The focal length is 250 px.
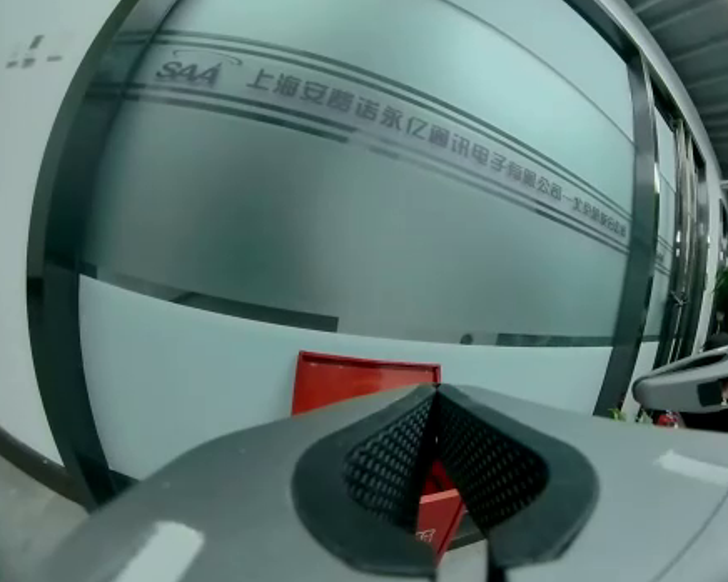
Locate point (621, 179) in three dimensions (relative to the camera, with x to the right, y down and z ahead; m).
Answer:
(1.131, -0.491, 0.677)

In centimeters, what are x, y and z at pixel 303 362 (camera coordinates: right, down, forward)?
(-14.2, 16.4, 59.0)

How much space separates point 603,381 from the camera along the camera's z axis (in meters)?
0.84

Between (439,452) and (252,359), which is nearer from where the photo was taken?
(439,452)

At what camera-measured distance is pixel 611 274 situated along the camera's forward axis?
749 millimetres

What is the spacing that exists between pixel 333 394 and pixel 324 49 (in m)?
0.83

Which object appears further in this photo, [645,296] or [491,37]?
[645,296]

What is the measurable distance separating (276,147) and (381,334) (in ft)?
1.63

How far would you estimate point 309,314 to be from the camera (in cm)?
59.0

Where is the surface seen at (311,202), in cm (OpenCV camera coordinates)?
(-12.1, -19.1, 54.4)

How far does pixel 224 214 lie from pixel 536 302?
901 mm

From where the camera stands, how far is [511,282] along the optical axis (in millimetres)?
661

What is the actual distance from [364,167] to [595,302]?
101.9 cm

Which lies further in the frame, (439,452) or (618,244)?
(618,244)

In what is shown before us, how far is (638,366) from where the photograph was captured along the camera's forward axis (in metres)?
0.92

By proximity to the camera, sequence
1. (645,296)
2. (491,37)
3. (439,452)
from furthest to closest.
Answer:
(645,296), (491,37), (439,452)

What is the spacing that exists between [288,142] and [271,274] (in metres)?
0.29

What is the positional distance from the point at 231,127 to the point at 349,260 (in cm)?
40.6

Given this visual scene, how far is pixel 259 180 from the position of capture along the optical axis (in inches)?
20.44

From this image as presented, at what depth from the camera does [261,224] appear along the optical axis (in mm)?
538

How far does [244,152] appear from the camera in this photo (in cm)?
50.2

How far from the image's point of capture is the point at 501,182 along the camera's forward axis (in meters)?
0.60

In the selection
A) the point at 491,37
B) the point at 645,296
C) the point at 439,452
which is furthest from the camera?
the point at 645,296
